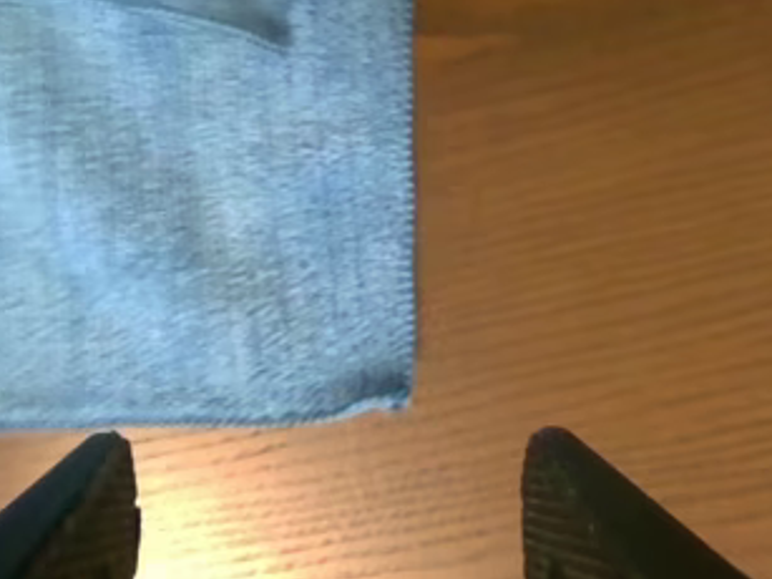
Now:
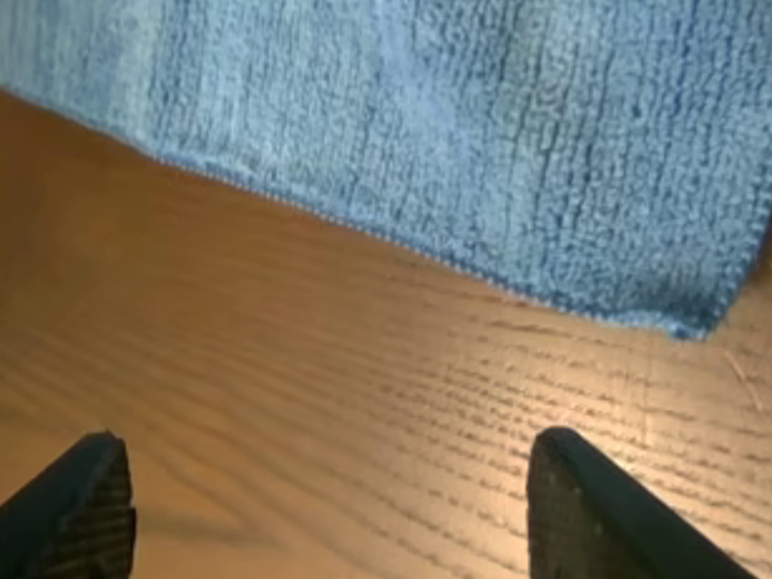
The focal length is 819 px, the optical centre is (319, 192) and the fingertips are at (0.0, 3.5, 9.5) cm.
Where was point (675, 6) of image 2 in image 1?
[311, 185]
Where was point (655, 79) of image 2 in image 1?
[310, 238]
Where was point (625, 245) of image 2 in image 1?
[326, 359]
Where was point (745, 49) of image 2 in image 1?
[364, 204]
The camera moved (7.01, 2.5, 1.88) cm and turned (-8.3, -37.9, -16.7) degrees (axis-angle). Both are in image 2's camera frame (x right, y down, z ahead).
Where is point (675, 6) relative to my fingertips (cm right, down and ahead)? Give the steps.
In image 1: (311, 185)
Lens distortion: small
Without the rotation = (311, 185) rotated by (8.3, 37.9, 16.7) degrees = (964, 139)
Disparity in x = 964 - 675 = 289 px
Pixels from centre = 964 - 319 = 645 px
Depth = (focal length * move right - pixels from centre * move ahead) / disparity = (819 * 7.01 - 645 * 1.88) / 289 = (5741.19 - 1212.6) / 289 = 4528.59 / 289 = 15.7 cm
Right of the camera = (x - centre x) * depth / focal length = (675 - 319) * 15.7 / 819 = 6.8 cm
Down from the camera = (y - centre y) * depth / focal length = (6 - 192) * 15.7 / 819 = -3.6 cm
Offset = (right, down, depth) - fingertips = (6.8, -3.6, 15.7) - (0.0, 3.5, 9.5) = (6.8, -7.1, 6.2) cm
Would closing now pinch that exact spot? no
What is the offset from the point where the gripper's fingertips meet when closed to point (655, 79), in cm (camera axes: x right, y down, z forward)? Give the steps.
In image 1: (310, 238)
Lens distortion: small
Without the rotation = (310, 238) rotated by (8.3, 37.9, 16.7) degrees = (936, 202)
Disparity in x = 936 - 655 = 281 px
Pixels from centre = 936 - 319 = 617 px
Depth = (focal length * move right - pixels from centre * move ahead) / disparity = (819 * 7.01 - 617 * 1.88) / 281 = (5741.19 - 1159.96) / 281 = 4581.23 / 281 = 16.3 cm
Right of the camera = (x - centre x) * depth / focal length = (655 - 319) * 16.3 / 819 = 6.7 cm
Down from the camera = (y - centre y) * depth / focal length = (79 - 192) * 16.3 / 819 = -2.2 cm
Offset = (right, down, depth) - fingertips = (6.7, -2.2, 16.3) - (0.0, 3.5, 9.5) = (6.7, -5.7, 6.8) cm
Would closing now pinch that exact spot? no
